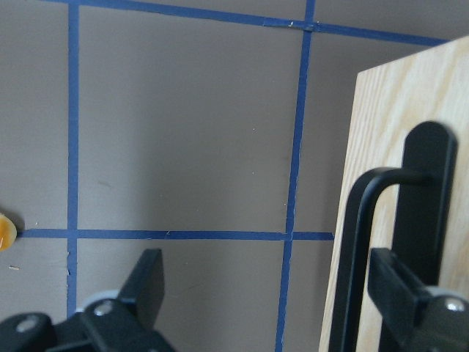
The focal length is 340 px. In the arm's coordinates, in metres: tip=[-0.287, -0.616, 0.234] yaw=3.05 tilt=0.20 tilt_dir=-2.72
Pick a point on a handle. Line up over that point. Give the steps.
Handle: at (359, 250)
Where the gripper would land: (219, 188)
Error right in the image: about 0.034 m
Error up in the image: about 0.009 m (measured in the arm's xy plane; from this camera angle, the point appears below the landing spot)
Image right, in the arm's axes = (cos(yaw), sin(yaw)) = (cos(3.05), sin(3.05)) = (-0.996, 0.091)
Image up, in the arm's axes = (-sin(yaw), cos(yaw)) = (-0.091, -0.996)
Move = error right * image right + error up * image up = 0.034 * (-0.996, 0.091) + 0.009 * (-0.091, -0.996) = (-0.035, -0.006) m
Target = tip + move = (-0.287, -0.616) + (-0.035, -0.006) = (-0.322, -0.622) m
Length of the move = sqrt((-0.035)^2 + (-0.006)^2) = 0.036 m
Lined up before moving (within 0.02 m)? 0.036 >= 0.02, so no
